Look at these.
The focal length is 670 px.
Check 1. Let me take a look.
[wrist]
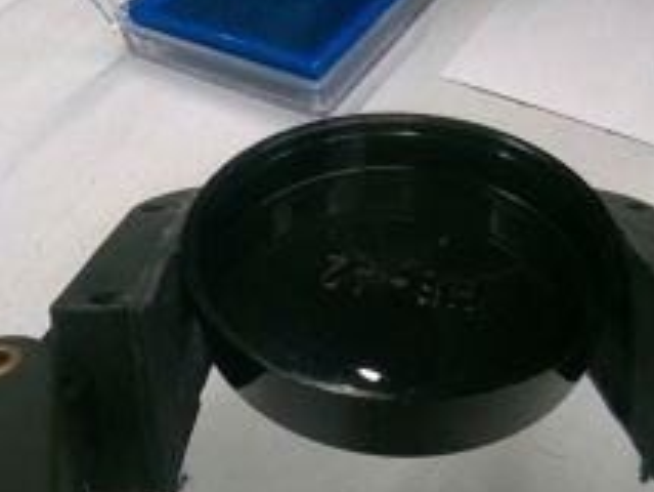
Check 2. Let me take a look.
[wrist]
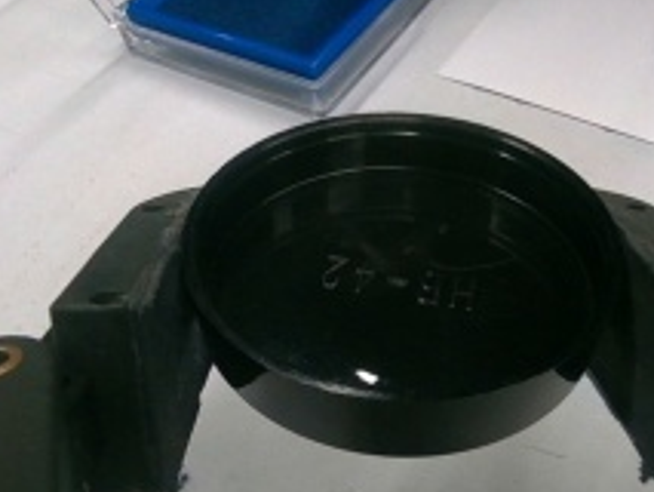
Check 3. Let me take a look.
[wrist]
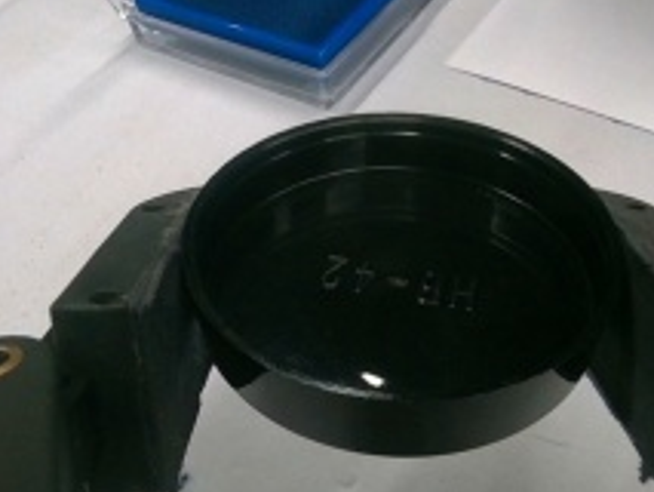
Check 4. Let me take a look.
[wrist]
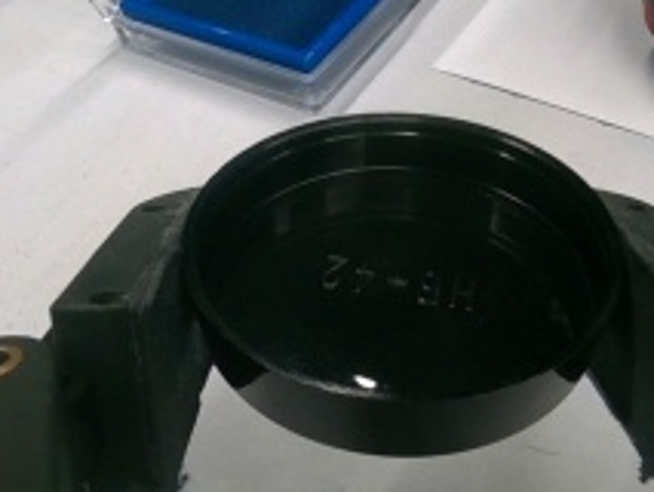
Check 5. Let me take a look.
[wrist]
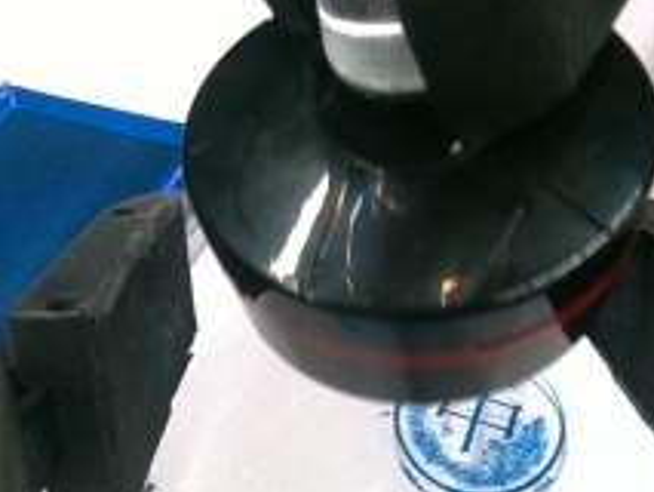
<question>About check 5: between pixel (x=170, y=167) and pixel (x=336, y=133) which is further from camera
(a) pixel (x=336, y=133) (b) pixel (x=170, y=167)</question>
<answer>b</answer>
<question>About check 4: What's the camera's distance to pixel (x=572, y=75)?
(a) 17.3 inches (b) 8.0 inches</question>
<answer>b</answer>
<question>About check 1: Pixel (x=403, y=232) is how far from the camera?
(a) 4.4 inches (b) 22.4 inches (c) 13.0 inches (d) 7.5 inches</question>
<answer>a</answer>
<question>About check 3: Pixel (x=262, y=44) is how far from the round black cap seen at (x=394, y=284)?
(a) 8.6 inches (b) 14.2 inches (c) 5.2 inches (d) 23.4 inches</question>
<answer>c</answer>
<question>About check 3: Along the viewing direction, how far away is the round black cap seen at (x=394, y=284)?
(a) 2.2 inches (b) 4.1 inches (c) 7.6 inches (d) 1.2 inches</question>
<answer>b</answer>
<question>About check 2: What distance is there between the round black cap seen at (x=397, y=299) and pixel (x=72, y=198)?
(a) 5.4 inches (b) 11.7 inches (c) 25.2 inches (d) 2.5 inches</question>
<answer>a</answer>
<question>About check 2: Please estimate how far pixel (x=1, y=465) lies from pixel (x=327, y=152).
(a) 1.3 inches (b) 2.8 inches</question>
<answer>b</answer>
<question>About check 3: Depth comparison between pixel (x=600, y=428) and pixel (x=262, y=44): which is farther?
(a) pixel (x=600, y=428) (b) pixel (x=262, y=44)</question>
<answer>b</answer>
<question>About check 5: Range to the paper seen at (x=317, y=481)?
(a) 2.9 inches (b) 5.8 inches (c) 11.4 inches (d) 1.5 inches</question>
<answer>b</answer>
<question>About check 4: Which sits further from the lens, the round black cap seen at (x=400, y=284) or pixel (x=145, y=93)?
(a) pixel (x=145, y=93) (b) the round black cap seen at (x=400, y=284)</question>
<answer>a</answer>
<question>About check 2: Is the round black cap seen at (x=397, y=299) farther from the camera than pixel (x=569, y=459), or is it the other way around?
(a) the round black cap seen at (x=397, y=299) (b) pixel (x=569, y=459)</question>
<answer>b</answer>
